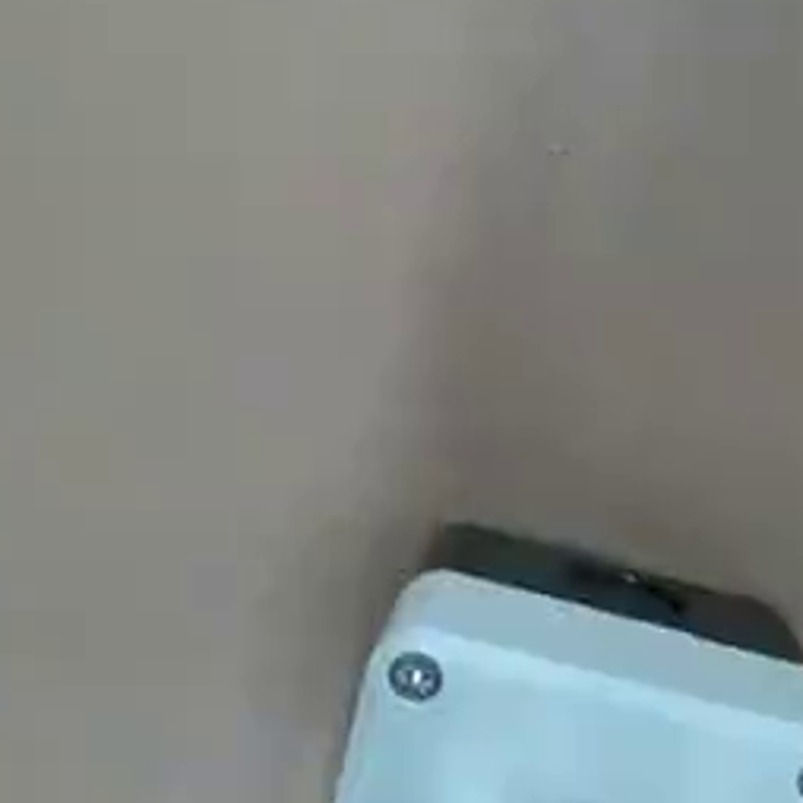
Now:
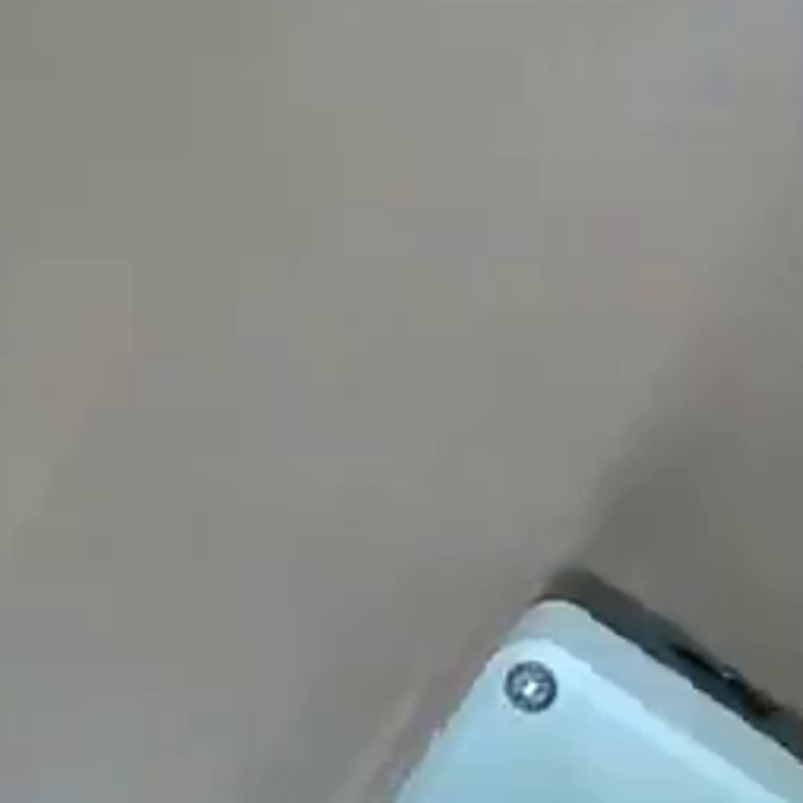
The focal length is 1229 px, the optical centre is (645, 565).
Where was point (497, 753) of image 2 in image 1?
[409, 748]
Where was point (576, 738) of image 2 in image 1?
[483, 710]
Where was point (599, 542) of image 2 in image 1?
[469, 491]
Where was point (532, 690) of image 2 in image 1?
[419, 679]
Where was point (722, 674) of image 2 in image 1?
[627, 581]
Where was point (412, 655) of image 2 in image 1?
[331, 660]
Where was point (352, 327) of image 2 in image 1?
[149, 363]
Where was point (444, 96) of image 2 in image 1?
[149, 98]
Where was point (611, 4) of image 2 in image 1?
out of view
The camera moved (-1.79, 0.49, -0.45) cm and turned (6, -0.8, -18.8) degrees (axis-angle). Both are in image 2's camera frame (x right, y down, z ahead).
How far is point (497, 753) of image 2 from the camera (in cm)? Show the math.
In image 1: (409, 748)
Lens distortion: small
Without the rotation = (409, 748) rotated by (-6, 0.8, 18.8) degrees = (354, 794)
Shift in x = 354 − 497 = -143 px
Pixels from centre = 354 − 645 = -291 px
Depth = (focal length × move right − pixels from centre × move ahead) ÷ shift = (1229 × (-1.79) − (-291) × (-0.45)) ÷ (-143) = (-2199.91 − 130.95) ÷ (-143) = -2330.86 ÷ (-143) = 16.3 cm
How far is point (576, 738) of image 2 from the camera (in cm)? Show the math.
In image 1: (483, 710)
Lens distortion: small
Without the rotation = (483, 710) rotated by (-6, 0.8, 18.8) degrees = (438, 781)
Shift in x = 438 − 576 = -138 px
Pixels from centre = 438 − 645 = -207 px
Depth = (focal length × move right − pixels from centre × move ahead) ÷ shift = (1229 × (-1.79) − (-207) × (-0.45)) ÷ (-138) = (-2199.91 − 93.15) ÷ (-138) = -2293.06 ÷ (-138) = 16.6 cm
